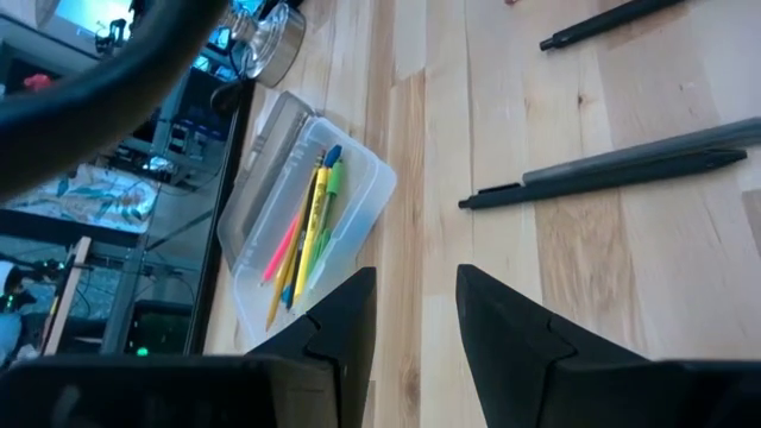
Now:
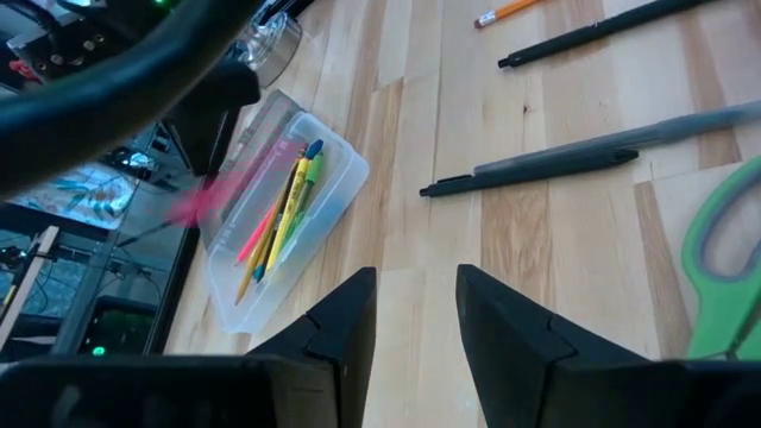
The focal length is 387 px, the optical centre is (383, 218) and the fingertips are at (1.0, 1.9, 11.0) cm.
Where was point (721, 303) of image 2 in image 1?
out of view
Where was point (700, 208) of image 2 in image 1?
out of view
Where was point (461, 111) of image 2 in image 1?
[499, 104]
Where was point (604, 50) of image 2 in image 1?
[681, 20]
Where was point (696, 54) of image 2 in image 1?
out of view
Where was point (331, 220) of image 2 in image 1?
[359, 238]
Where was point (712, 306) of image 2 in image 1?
out of view
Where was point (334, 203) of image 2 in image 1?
[361, 221]
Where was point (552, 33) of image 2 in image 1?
[607, 5]
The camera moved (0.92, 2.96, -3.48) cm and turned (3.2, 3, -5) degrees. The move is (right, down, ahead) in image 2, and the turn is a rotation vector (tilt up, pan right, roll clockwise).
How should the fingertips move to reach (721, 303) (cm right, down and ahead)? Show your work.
In image 1: out of view, so can't triangulate
Depth ≈ 15.7 cm
Right of the camera ≈ 13.9 cm
Down from the camera ≈ 3.5 cm
Offset = (right, down, depth) - fingertips = (13.9, 3.5, 15.7) - (1.0, 1.9, 11.0) = (12.9, 1.6, 4.7) cm
Would the fingertips close on that exact spot? no
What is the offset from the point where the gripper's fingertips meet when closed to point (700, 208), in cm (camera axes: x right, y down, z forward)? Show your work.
In image 1: out of view, so can't triangulate
Depth ≈ 17.9 cm
Right of the camera ≈ 14.9 cm
Down from the camera ≈ -0.4 cm
Offset = (right, down, depth) - fingertips = (14.9, -0.4, 17.9) - (1.0, 1.9, 11.0) = (13.9, -2.3, 6.9) cm
Would the fingertips close on that exact spot? no
